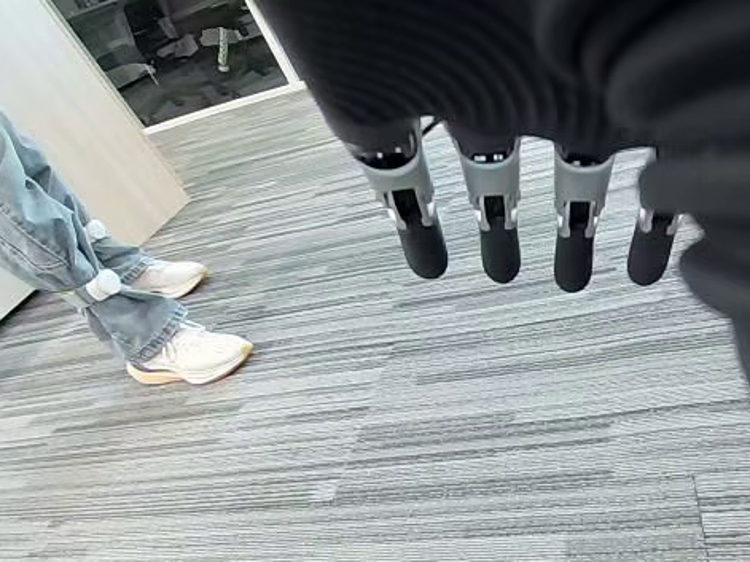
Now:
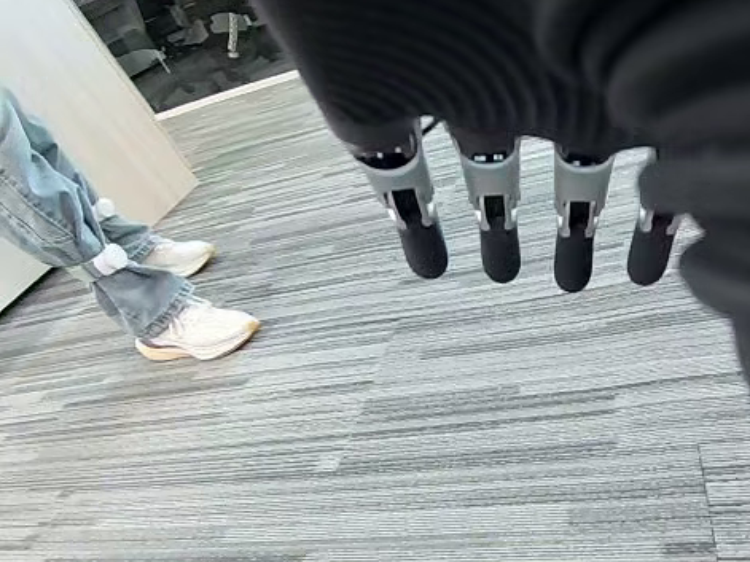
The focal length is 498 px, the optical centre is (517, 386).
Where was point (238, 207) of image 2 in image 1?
[229, 226]
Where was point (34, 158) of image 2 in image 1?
[28, 184]
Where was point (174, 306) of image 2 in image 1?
[166, 331]
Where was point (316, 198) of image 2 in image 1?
[309, 217]
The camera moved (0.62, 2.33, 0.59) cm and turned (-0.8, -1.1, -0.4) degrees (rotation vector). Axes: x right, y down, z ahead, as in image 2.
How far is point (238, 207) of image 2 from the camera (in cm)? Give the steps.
Same point in image 1: (229, 226)
Lens distortion: small
Without the rotation = (229, 226) rotated by (0.8, 1.1, 0.4) degrees = (241, 218)
Shift in y = 218 − 207 = 11 px
Pixels from centre = 218 − 386 = -168 px
Depth = (focal length × move down − pixels from centre × move ahead) ÷ shift = (498 × 2.33 − (-168) × 0.59) ÷ 11 = (1160.34 − (-99.12)) ÷ 11 = 1259.46 ÷ 11 = 114.5 cm
